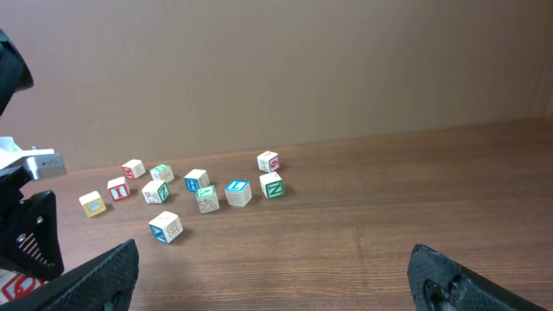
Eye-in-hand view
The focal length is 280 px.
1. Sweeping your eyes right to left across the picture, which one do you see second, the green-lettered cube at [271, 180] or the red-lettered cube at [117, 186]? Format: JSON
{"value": "the red-lettered cube"}
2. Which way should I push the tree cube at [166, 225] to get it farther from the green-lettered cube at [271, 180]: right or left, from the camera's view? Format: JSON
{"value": "left"}
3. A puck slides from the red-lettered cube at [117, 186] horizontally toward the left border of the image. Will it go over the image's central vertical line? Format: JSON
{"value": "no"}
